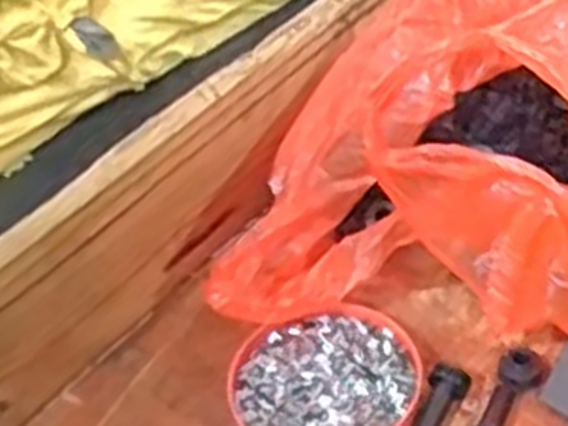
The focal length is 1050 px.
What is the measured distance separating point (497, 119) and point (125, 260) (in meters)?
0.191

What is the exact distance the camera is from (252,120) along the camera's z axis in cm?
51.6

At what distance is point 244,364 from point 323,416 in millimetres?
44

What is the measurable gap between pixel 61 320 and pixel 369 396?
13.6 centimetres

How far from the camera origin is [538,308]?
0.425 metres

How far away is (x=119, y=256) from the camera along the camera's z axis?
47.8cm

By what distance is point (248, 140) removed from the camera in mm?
521

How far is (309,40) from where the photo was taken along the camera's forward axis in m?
0.528

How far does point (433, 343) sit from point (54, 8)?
57.58 inches

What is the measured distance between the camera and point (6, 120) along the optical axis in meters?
1.858

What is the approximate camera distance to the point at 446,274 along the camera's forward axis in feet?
1.632

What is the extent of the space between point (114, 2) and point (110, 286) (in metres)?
1.561

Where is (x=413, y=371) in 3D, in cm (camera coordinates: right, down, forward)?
(5.6, 6.9, 45.5)

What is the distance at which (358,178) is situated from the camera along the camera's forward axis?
485mm

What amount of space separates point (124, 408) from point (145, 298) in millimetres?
58

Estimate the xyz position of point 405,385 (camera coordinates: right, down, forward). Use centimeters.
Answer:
(5.3, 7.5, 45.4)

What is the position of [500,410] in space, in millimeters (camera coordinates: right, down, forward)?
(92, 84, 440)

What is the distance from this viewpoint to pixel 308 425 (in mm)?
448
